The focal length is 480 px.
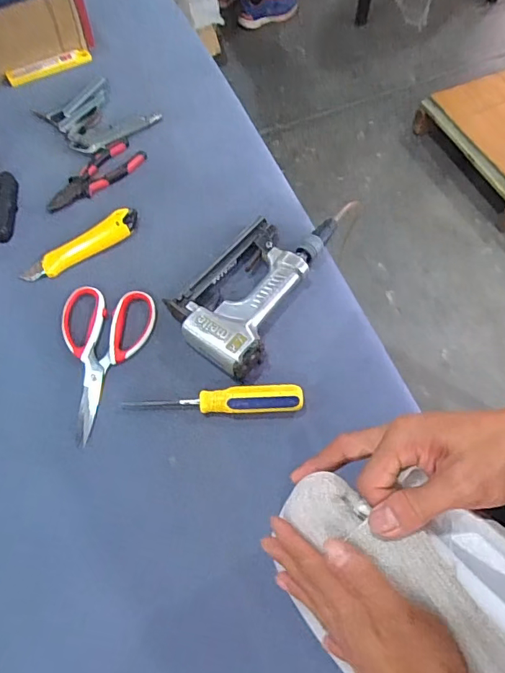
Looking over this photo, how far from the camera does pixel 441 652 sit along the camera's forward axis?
264 millimetres

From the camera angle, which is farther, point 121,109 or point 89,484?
point 121,109

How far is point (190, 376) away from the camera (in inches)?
21.80

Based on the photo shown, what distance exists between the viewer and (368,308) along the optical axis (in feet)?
4.80

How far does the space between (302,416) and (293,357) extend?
72 millimetres

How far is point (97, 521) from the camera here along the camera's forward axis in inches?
18.82

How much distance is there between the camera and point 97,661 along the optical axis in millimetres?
433

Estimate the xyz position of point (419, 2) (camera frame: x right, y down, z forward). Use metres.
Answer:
(0.664, -1.332, 1.907)

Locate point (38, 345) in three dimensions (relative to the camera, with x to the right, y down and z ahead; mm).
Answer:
(-255, 11, 571)

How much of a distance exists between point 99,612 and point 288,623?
0.18m

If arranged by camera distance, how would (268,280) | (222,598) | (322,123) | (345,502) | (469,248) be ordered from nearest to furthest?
1. (345,502)
2. (222,598)
3. (268,280)
4. (469,248)
5. (322,123)

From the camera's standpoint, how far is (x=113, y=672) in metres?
0.43

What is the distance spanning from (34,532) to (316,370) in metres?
0.34

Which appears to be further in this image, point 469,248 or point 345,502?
point 469,248

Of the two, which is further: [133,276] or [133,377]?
[133,276]

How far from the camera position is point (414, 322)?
1.47 meters

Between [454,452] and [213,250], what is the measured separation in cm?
43.3

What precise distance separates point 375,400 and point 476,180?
1422mm

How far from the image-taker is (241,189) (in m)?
0.68

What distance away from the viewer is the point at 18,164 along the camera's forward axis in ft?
2.21

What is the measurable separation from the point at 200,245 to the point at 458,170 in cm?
139.0

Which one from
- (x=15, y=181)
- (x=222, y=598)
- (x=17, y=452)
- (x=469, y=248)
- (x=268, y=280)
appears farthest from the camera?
(x=469, y=248)

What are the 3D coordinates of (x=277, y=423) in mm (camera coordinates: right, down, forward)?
(27, 97, 533)
